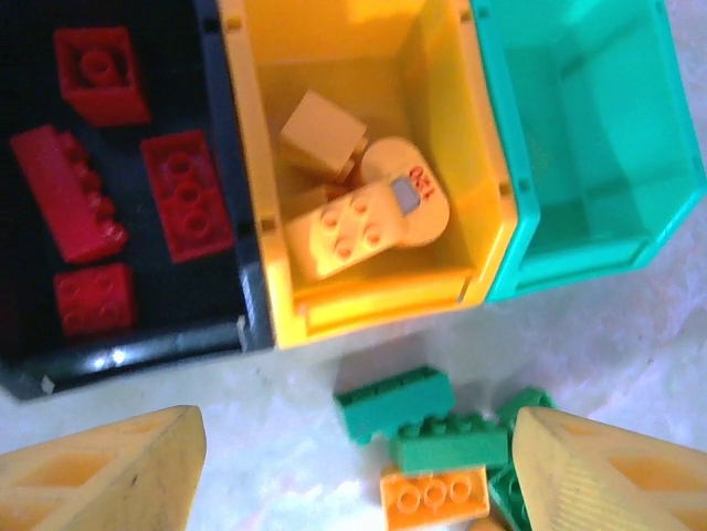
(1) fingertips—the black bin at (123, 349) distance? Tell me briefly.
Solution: Distance is 150 mm.
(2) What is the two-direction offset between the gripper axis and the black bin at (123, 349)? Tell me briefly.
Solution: It's 109 mm to the left and 59 mm down.
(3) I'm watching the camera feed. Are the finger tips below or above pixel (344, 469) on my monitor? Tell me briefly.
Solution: The finger tips appear above pixel (344, 469) in the picture.
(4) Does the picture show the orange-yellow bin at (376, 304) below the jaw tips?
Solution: No.
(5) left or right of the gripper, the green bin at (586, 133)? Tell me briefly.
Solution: I'd say right.
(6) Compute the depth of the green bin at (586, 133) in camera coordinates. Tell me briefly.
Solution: I'd estimate 296 mm.
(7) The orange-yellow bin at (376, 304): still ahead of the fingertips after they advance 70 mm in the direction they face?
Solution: yes
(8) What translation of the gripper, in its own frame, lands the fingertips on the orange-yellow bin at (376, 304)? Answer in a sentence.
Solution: It's 8 mm to the right, 58 mm down and 123 mm forward.
